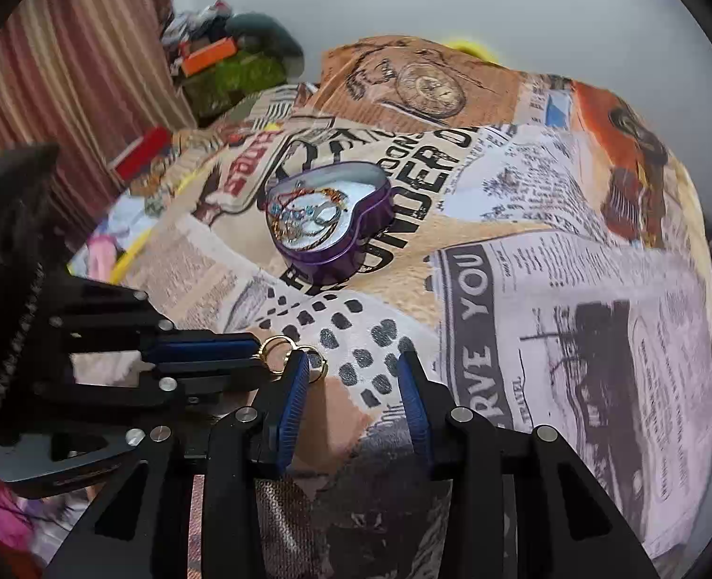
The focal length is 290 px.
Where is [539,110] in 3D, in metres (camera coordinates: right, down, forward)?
(0.370, -0.356, 0.413)

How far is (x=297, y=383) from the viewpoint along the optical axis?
0.10 m

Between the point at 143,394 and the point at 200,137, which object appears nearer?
the point at 143,394

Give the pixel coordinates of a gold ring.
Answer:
(272, 347)

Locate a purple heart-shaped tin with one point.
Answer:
[331,222]

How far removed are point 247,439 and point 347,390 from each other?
6.5cm

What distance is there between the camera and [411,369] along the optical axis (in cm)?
10.4

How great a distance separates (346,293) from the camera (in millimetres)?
160

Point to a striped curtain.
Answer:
(76, 71)

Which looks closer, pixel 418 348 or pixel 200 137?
pixel 418 348

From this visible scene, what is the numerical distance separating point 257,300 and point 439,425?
16.6 centimetres

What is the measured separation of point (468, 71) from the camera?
447mm

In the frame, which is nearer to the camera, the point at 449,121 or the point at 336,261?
the point at 336,261

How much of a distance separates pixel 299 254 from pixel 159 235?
19.8 cm

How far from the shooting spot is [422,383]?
0.311 ft

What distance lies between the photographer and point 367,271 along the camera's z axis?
0.664ft

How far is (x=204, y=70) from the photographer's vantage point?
102.0 centimetres

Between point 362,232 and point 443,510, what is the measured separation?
0.17m

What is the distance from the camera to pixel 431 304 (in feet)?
0.47

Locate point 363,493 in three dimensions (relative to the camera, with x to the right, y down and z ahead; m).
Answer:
(0.004, 0.081, 0.095)
